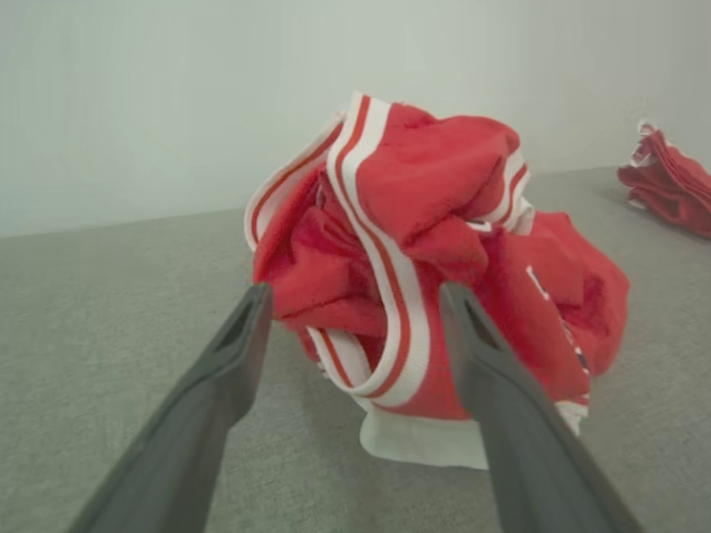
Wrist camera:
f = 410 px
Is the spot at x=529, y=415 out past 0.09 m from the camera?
No.

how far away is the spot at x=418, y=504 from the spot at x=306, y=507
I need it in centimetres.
Looks like 4.5 cm.

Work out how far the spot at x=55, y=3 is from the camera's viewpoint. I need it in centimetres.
It's roughly 38.3 cm from the lens.

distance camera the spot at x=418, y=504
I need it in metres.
0.159 m or so.

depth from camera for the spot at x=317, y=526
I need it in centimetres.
Estimated at 14.9 cm.

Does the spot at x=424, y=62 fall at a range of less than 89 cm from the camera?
Yes.

